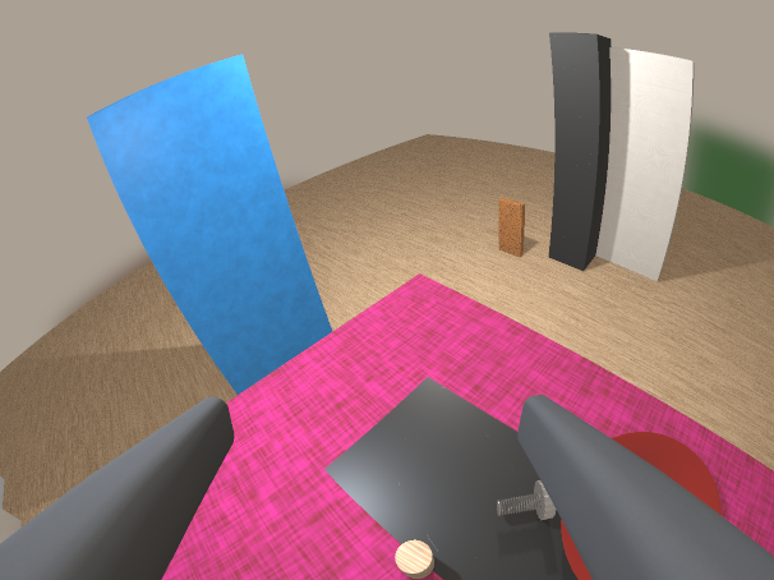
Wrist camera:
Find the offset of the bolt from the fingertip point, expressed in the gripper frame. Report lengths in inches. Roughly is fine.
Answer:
Estimate: 7 inches right, 9 inches down and 6 inches forward.
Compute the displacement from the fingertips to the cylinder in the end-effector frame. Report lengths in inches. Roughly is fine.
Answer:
The cylinder is 2 inches right, 10 inches down and 5 inches forward.
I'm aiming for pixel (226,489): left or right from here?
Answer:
Left.
